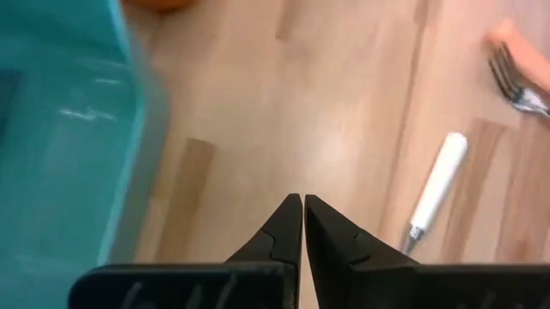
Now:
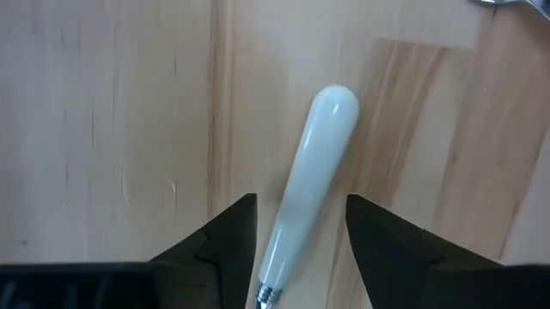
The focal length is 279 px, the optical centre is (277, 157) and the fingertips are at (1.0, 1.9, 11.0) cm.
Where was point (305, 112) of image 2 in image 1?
[441, 142]
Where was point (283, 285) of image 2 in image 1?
[427, 228]
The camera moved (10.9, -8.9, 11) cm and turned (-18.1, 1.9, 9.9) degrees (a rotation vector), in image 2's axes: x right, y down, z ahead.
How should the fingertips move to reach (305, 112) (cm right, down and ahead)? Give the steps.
Match in image 1: (441, 142)
Lens distortion: small
Corrected for the turn = (441, 142) rotated by (18.1, -1.9, -9.9) degrees = (429, 20)
Disparity in x = 429 − 305 = 124 px
Pixels from centre = 429 − 277 = 152 px
Depth = (focal length × move right − pixels from centre × move ahead) ÷ disparity = (279 × 10.9 − 152 × 11) ÷ 124 = (3041.1 − 1672) ÷ 124 = 1369.1 ÷ 124 = 11.0 cm
Right of the camera = (x − centre x) × depth ÷ focal length = (305 − 277) × 11.0 ÷ 279 = 1.1 cm
Down from the camera = (y − centre y) × depth ÷ focal length = (112 − 157) × 11.0 ÷ 279 = -1.8 cm
From the fingertips = (right, down, depth) − fingertips = (1.1, -1.8, 11.0) − (1.0, 1.9, 11.0) = (0.1, -3.7, 0.0) cm
Between the fingers? no
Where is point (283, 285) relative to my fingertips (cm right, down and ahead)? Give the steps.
Match in image 1: (427, 228)
Lens distortion: small
Corrected for the turn = (427, 228) rotated by (18.1, -1.9, -9.9) degrees = (415, 113)
Disparity in y = 113 − 285 = -172 px
Pixels from centre = 113 − 157 = -44 px
Depth = (focal length × move down − pixels from centre × move ahead) ÷ disparity = (279 × (-8.9) − (-44) × 11) ÷ (-172) = (-2483.1 − (-484)) ÷ (-172) = -1999.1 ÷ (-172) = 11.6 cm
Right of the camera = (x − centre x) × depth ÷ focal length = (283 − 277) × 11.6 ÷ 279 = 0.2 cm
Down from the camera = (y − centre y) × depth ÷ focal length = (285 − 157) × 11.6 ÷ 279 = 5.3 cm
From the fingertips = (right, down, depth) − fingertips = (0.2, 5.3, 11.6) − (1.0, 1.9, 11.0) = (-0.8, 3.4, 0.6) cm
Between the fingers? no
